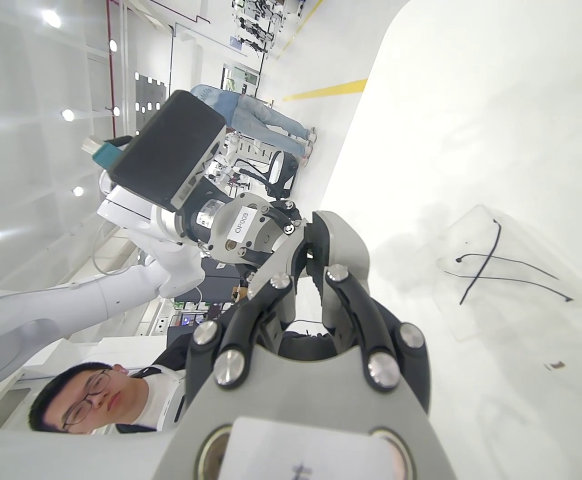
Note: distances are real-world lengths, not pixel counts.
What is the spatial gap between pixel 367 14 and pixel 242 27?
507.7cm

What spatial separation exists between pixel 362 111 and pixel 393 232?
306 millimetres

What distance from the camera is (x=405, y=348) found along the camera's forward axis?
64 millimetres

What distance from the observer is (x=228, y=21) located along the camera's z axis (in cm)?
539.7

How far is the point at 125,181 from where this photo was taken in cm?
10.2

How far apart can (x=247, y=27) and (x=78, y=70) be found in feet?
12.835

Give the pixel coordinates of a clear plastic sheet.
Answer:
[459,318]

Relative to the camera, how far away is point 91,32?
443.2 cm

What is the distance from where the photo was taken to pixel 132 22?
197.41 inches

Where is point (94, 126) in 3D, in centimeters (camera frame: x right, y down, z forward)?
(-521.6, -240.1, 492.9)

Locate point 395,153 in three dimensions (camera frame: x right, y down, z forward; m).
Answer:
(0.146, -0.119, 0.339)

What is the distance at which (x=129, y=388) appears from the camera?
27.16 inches

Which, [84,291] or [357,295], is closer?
[357,295]

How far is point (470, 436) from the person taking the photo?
7.36 inches

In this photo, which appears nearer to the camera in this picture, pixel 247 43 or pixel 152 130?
pixel 152 130

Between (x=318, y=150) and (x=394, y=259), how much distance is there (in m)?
2.242

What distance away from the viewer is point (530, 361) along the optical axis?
16.3 centimetres

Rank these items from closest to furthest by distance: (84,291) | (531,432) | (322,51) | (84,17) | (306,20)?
(531,432), (84,291), (322,51), (306,20), (84,17)
